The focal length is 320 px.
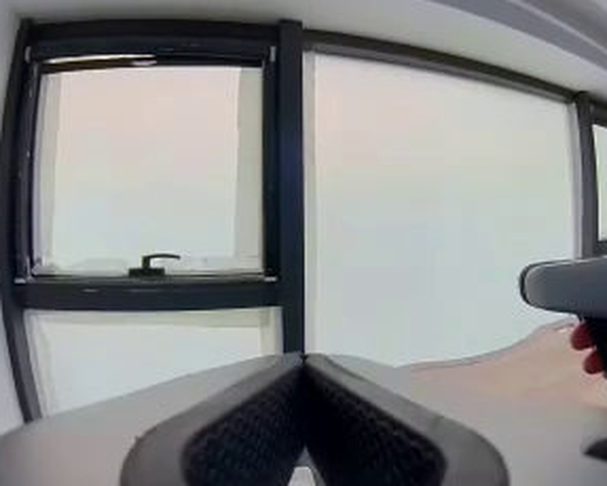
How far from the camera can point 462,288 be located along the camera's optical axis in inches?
49.75

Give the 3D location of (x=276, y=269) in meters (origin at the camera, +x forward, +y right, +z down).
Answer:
(1.015, -0.087, 0.085)

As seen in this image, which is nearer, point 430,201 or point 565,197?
point 430,201

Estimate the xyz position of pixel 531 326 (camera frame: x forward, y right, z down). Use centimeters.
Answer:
(139.6, 112.9, 44.6)

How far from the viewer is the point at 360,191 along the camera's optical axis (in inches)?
44.16

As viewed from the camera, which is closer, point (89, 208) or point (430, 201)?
point (89, 208)

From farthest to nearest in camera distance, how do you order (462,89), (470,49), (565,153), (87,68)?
(565,153), (462,89), (470,49), (87,68)

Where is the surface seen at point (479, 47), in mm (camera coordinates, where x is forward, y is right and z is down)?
(1016, 701, -754)

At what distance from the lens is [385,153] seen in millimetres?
1133

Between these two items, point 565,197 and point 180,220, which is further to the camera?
point 565,197

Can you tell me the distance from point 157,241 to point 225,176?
0.31m

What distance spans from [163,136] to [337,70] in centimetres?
66.4

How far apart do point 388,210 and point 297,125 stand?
46.2 cm

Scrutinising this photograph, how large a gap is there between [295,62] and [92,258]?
93.4cm

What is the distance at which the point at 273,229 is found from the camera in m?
1.00

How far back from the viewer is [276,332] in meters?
1.07

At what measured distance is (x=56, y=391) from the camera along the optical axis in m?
0.94

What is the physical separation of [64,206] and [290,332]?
2.790 ft

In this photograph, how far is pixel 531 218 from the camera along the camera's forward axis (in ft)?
4.40

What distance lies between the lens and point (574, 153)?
54.72 inches

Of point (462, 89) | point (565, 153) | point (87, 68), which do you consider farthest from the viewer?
point (565, 153)

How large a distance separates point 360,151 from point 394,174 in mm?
159

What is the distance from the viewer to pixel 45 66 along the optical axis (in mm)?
769
